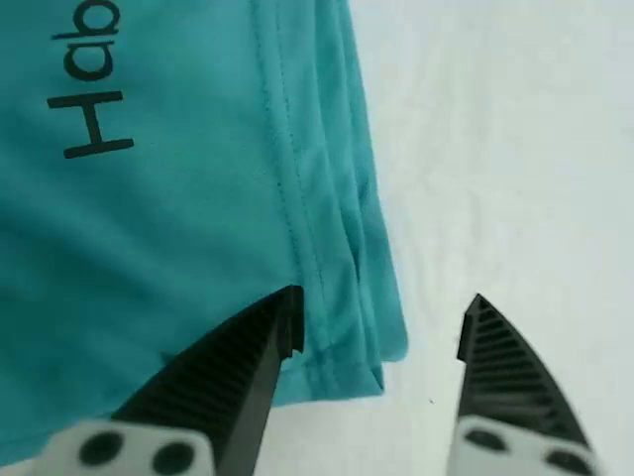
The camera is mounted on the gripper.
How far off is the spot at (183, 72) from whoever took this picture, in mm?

Looks like 126 millimetres.

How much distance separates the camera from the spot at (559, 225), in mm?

The spot at (559, 225) sits about 153 millimetres away.

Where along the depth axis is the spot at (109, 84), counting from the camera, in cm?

Approximately 12.4 centimetres.

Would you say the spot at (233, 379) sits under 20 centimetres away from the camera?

yes

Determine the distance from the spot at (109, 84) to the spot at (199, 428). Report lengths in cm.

I'd say 9.6 centimetres.

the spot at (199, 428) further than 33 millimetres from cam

yes

